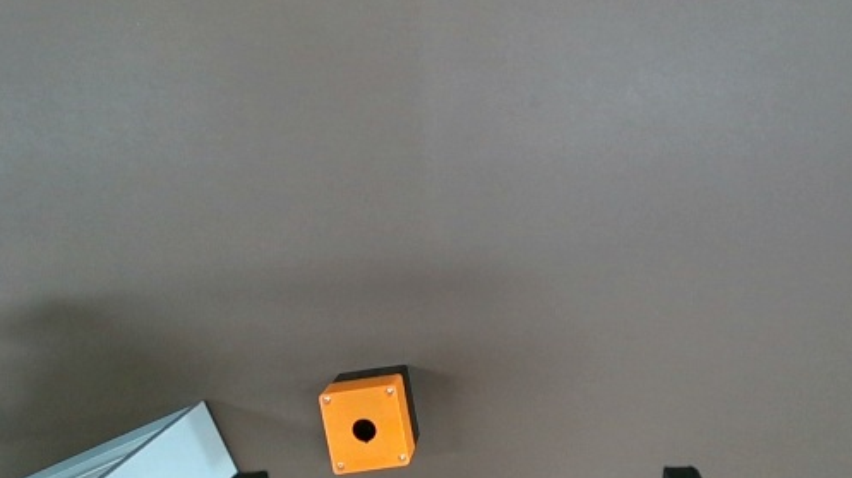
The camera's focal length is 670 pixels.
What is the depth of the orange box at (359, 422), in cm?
61.8
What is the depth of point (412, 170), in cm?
64.1
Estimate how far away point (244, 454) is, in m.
0.681
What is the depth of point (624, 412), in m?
0.664
